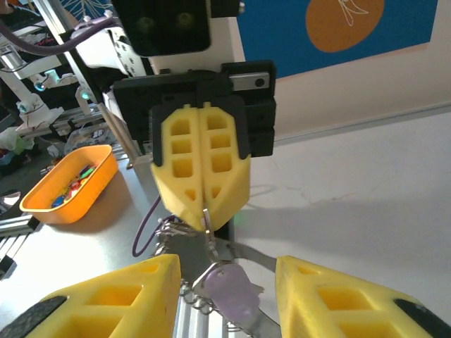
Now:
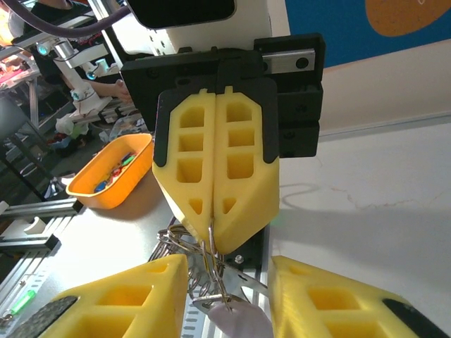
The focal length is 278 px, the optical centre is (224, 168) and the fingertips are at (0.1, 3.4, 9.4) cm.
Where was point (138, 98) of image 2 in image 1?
[127, 112]
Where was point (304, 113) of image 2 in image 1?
[262, 121]
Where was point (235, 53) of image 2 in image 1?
[208, 76]
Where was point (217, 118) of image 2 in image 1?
[200, 127]
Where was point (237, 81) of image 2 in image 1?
[213, 98]
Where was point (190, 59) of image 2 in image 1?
[172, 80]
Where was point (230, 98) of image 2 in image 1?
[209, 111]
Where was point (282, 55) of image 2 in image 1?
[244, 77]
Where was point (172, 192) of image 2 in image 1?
[170, 186]
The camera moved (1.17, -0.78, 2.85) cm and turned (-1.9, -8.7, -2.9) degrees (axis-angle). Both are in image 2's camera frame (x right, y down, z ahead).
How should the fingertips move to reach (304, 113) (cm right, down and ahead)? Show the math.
Match in image 1: (262, 121)
Lens distortion: small
With the camera's turn undone = (262, 121) rotated by (1.9, 8.7, 2.9) degrees = (309, 113)
Shift in x = 309 - 304 = 5 px, too small to triangulate
Estimated depth ≈ 14.9 cm
Right of the camera = (x - centre x) × depth / focal length = (304 - 224) × 14.9 / 278 = 4.3 cm
Down from the camera = (y - centre y) × depth / focal length = (113 - 168) × 14.9 / 278 = -2.9 cm
From the fingertips = (right, down, depth) - fingertips = (4.3, -2.9, 14.9) - (0.1, 3.4, 9.4) = (4.2, -6.3, 5.5) cm
Would closing now pinch that exact spot? no
